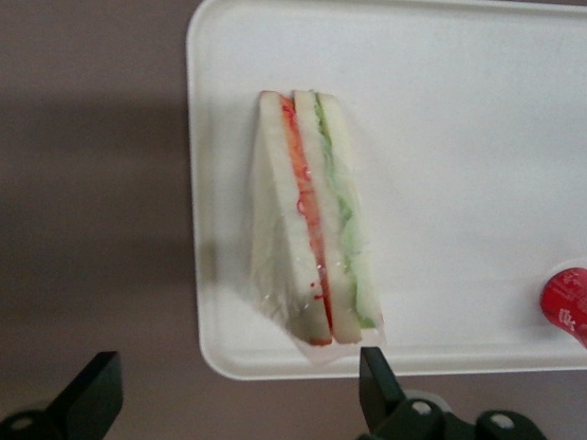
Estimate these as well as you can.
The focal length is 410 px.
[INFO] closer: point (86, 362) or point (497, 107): point (497, 107)
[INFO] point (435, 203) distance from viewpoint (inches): 11.2
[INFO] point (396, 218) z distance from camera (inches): 11.3
